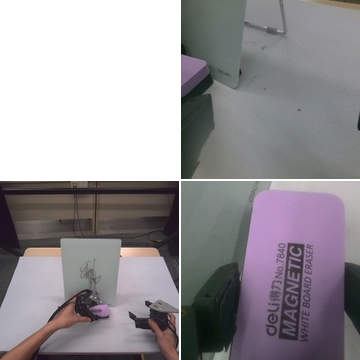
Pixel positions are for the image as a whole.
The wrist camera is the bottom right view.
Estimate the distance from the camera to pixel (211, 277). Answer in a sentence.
I'd say 8.8 cm.
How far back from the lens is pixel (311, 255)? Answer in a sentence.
It's 8.4 cm away.
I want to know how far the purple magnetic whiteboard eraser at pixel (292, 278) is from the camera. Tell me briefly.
8.2 cm, roughly.
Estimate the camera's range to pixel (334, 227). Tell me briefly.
Looks like 8.8 cm.
